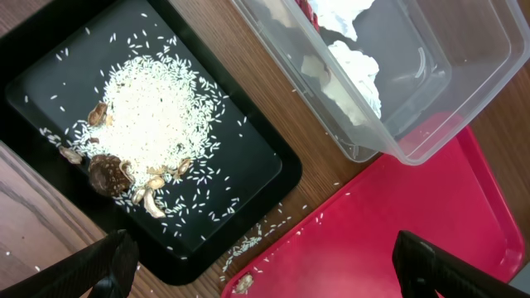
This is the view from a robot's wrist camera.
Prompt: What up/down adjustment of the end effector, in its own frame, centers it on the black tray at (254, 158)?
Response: 7.6cm down.

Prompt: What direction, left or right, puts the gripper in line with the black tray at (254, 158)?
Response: Left.

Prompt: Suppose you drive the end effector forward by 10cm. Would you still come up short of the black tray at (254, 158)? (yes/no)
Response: Yes.

